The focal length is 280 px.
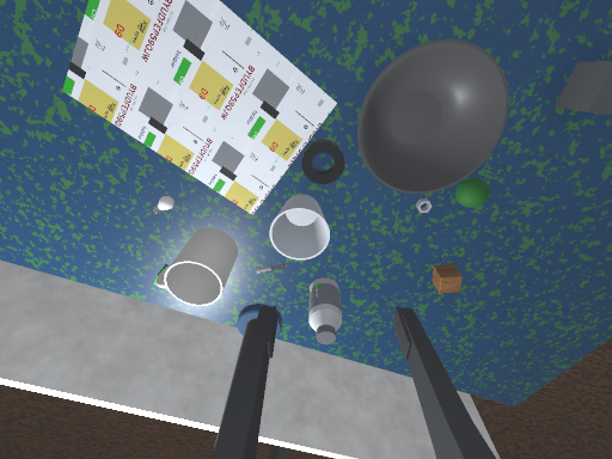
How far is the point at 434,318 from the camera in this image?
562 mm

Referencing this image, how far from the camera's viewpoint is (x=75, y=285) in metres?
0.661

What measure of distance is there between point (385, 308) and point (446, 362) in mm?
223

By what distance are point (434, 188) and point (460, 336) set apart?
0.384m

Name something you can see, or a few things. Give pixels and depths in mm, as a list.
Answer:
- nut (426, 208): 438 mm
- ball (472, 193): 388 mm
- mug (196, 277): 476 mm
- bowl (433, 116): 373 mm
- cup (300, 228): 456 mm
- bottle (324, 310): 450 mm

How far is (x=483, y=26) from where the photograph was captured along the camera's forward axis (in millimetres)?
328

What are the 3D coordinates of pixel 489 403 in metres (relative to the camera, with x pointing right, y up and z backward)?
(1.336, -1.267, -2.060)

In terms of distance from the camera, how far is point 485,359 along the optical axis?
618 millimetres

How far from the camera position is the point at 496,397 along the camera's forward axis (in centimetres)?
68.7

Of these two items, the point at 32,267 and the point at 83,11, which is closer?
the point at 83,11

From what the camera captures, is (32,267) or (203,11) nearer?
(203,11)

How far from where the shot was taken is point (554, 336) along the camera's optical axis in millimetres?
577

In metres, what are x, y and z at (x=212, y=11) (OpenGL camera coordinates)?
(-0.109, 0.253, -0.328)

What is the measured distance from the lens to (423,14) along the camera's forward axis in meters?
0.324

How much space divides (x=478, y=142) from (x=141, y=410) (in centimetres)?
69.3

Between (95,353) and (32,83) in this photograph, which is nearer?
(32,83)

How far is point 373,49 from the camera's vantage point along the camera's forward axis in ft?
1.122

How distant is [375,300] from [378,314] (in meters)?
0.039
